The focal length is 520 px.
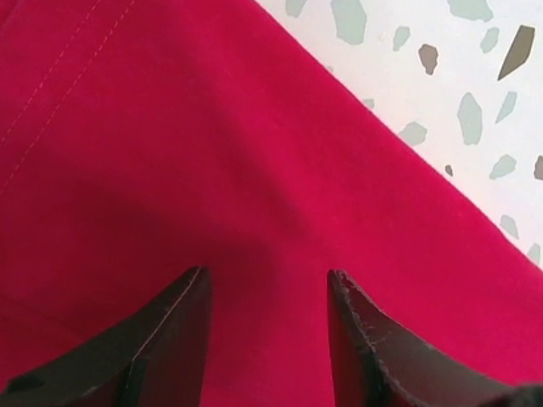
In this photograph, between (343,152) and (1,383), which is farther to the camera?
(343,152)

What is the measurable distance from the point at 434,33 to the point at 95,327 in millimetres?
151

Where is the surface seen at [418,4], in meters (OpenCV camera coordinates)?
(0.053, -0.071, 0.180)

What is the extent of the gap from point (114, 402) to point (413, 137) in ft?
0.492

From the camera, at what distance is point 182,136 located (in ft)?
0.491

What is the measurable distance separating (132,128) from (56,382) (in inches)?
3.32

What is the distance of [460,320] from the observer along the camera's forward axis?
0.206m

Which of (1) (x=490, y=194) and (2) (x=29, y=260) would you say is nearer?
(2) (x=29, y=260)

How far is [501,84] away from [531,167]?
41 mm

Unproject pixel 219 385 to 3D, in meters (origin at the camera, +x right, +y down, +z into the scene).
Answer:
(-0.017, 0.059, 0.168)

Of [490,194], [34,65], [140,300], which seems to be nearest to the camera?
[34,65]

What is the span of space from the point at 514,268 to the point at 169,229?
144mm

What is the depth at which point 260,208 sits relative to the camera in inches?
6.46

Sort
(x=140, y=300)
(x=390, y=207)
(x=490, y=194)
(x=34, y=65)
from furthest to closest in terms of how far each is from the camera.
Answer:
1. (x=490, y=194)
2. (x=390, y=207)
3. (x=140, y=300)
4. (x=34, y=65)

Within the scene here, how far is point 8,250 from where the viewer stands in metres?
0.137

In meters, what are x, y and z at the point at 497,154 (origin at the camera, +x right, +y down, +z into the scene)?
(0.093, -0.020, 0.207)

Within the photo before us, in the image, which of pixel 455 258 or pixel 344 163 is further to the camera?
pixel 455 258

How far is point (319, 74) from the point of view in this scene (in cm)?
16.2

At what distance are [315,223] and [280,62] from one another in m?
0.054

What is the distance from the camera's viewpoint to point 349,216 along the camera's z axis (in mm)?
178

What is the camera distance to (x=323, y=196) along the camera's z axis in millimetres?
172

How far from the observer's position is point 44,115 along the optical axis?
13.4cm

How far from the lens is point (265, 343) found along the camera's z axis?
0.172 m
